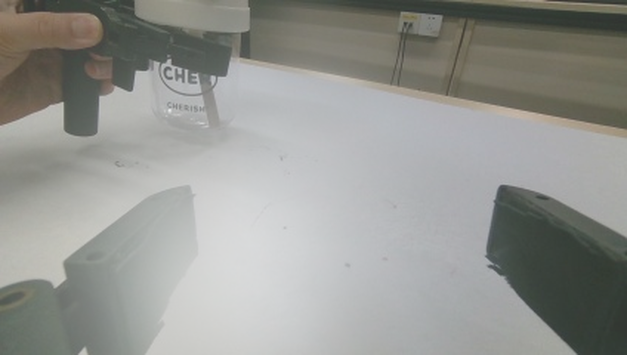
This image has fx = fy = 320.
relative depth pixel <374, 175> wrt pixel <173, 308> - 10 cm
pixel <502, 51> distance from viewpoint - 127 cm
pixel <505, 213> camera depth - 9 cm
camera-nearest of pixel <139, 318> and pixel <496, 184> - Pixel <139, 318>
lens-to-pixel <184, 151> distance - 28 cm
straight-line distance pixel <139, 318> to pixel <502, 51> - 154 cm
